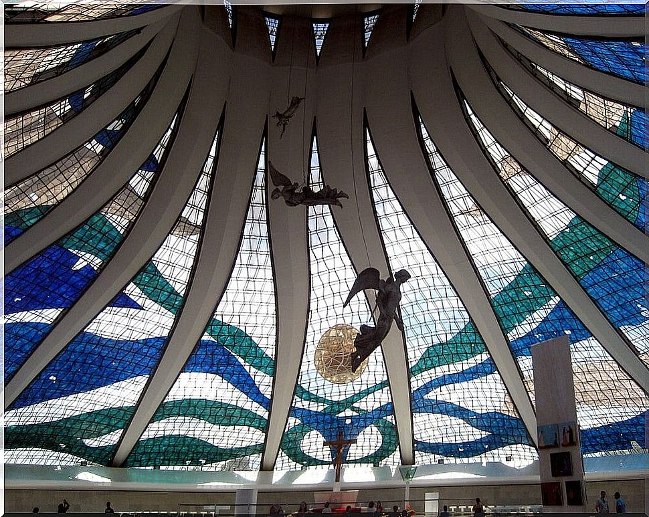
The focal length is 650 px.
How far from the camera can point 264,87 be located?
26.9m

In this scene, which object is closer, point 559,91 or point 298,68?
point 559,91

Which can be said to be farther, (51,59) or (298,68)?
(298,68)

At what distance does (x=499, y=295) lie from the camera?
97.3ft

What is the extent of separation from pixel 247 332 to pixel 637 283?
17830mm

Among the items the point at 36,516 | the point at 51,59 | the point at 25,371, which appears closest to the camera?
the point at 51,59

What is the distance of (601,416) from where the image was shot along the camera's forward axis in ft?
101

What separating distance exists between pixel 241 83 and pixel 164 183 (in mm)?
5092

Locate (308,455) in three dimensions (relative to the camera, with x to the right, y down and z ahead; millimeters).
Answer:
(-946, 11356, 37750)

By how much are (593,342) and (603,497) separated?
7.32 meters

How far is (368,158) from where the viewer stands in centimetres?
2809

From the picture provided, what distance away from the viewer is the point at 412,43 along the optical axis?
2539 centimetres

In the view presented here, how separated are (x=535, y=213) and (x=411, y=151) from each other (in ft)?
18.5

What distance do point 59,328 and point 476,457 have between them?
22.4 metres

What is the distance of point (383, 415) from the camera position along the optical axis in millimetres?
35531

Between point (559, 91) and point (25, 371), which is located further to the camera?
point (25, 371)

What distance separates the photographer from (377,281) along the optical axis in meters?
22.4

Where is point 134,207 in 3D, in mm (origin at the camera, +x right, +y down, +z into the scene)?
(-7742, -2075, 26688)

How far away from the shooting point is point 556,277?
2755 centimetres

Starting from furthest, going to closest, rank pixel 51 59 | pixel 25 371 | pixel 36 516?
pixel 25 371
pixel 36 516
pixel 51 59

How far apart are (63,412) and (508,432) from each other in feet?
74.1

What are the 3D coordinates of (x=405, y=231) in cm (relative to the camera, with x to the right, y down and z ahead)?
(369, -122, 2972)

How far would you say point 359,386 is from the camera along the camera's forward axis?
3472cm
